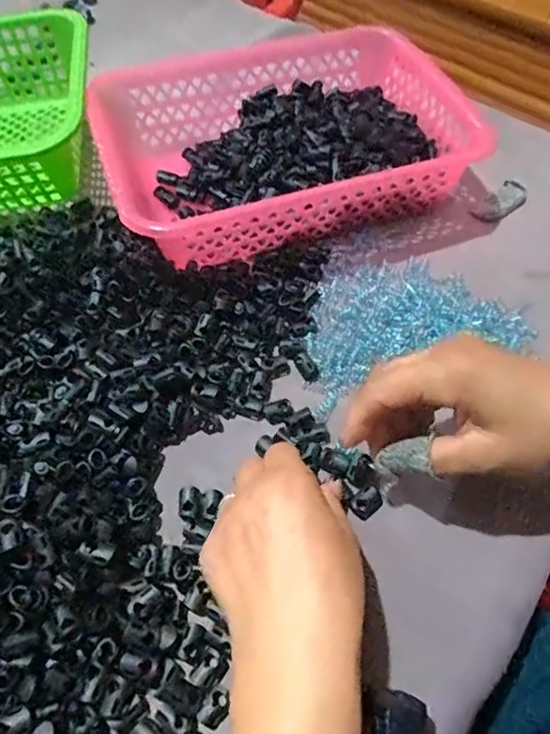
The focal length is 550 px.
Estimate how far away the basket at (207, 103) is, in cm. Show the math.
Edge pixels: (103, 176), (473, 103)
Real size ≈ 33.9 cm
Size in the image = √((473 − 103)² + (176 − 103)²) = 377 px
Distance = focal length × real size ÷ size in the image = 550 × 33.9 ÷ 377 = 49.5 cm
